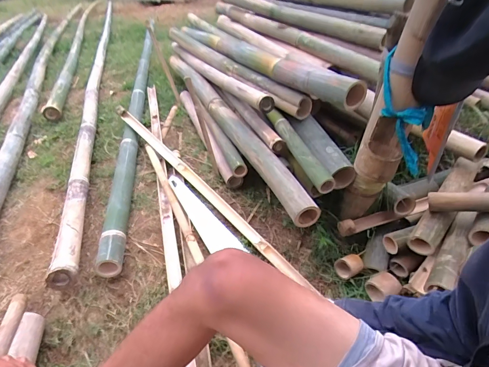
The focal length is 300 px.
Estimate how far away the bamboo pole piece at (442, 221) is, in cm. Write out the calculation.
Edge pixels: (473, 161), (416, 252)
Actual span ≈ 30.3 cm
Span in the image = √((473 - 416)² + (252 - 161)²) = 107 px
Depth = focal length · actual span / span in the image = 300 · 30.3 / 107 = 85.0 cm
